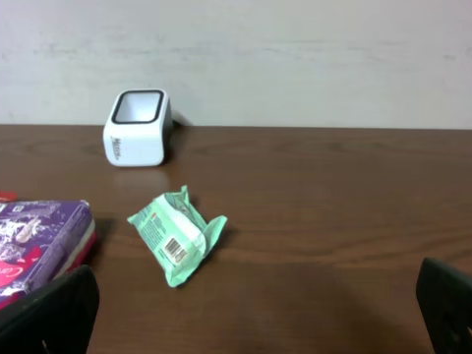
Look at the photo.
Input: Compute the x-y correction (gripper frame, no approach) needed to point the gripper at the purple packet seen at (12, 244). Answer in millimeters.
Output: 201 millimeters to the left and 92 millimeters down
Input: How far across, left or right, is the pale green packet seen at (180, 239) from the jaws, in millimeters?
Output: 68 millimeters to the left
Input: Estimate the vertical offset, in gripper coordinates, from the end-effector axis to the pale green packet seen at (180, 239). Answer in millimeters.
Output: 111 millimeters down
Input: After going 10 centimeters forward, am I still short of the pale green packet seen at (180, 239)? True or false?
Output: true
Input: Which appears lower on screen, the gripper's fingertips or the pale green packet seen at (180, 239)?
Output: the gripper's fingertips
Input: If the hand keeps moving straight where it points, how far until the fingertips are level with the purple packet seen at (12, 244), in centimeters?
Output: about 14.4 centimeters
